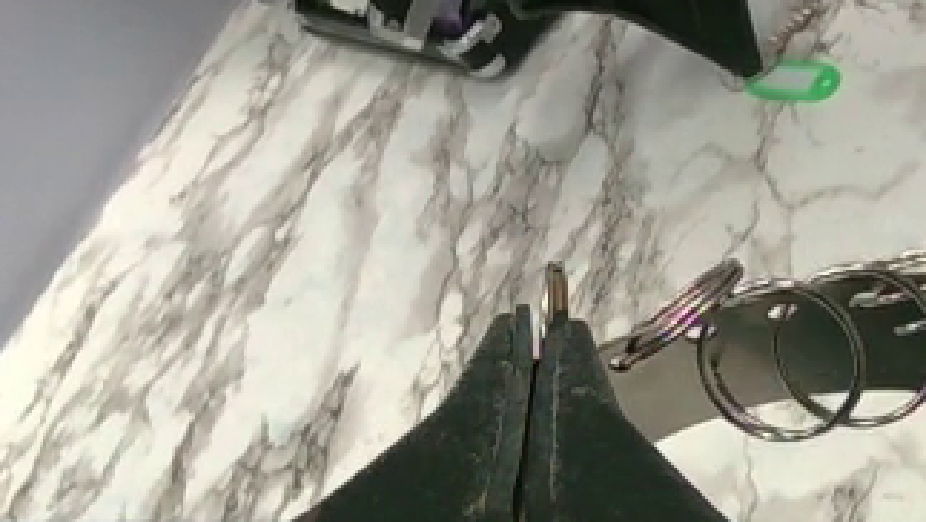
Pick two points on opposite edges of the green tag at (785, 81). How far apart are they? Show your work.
Physical size ≈ 4.3 cm
Opposite edges: (749, 81), (838, 81)
Size in pixels = 838 - 749 = 89 px
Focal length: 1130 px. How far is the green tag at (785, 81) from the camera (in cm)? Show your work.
Distance = focal length * physical size / size in pixels = 1130 * 4.3 / 89 = 54.6 cm
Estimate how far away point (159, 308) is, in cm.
67.0
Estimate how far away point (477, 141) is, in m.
0.613
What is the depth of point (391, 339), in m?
0.549
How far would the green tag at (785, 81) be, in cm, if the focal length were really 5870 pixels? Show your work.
Distance = focal length * physical size / size in pixels = 5870 * 4.3 / 89 = 283.6 cm
